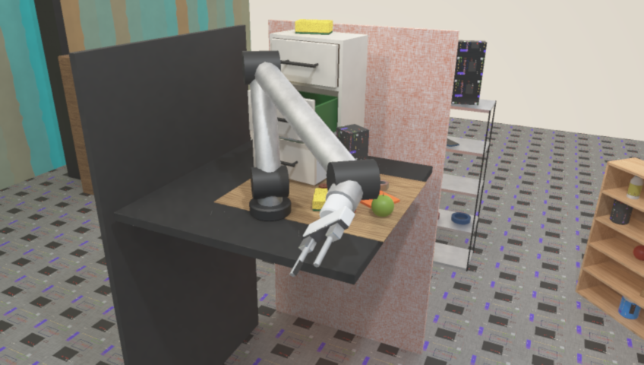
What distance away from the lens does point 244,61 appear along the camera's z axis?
4.310 feet

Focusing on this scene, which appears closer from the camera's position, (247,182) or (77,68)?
(77,68)

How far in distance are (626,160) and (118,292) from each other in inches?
90.56

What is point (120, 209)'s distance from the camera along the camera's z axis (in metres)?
1.419

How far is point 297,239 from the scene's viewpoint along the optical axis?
1.274m

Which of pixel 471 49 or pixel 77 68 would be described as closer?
pixel 77 68

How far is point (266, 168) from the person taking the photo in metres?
1.340

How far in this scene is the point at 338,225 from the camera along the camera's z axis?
933 millimetres

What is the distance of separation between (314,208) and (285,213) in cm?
9.1

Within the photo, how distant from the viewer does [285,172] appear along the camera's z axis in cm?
134.7

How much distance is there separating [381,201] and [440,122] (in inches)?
23.94

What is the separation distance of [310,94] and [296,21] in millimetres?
231

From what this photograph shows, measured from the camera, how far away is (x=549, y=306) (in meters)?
2.582

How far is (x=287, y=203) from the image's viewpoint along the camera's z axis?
138.4 centimetres

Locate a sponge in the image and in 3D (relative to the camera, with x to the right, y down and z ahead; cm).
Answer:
(314, 26), at (-2.5, -48.9, 159.6)

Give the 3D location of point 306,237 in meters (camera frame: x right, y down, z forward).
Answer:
(-0.031, 0.109, 1.005)

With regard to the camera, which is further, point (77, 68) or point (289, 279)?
point (289, 279)

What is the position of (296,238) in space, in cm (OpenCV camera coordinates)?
(-6.4, 14.1, 128.1)
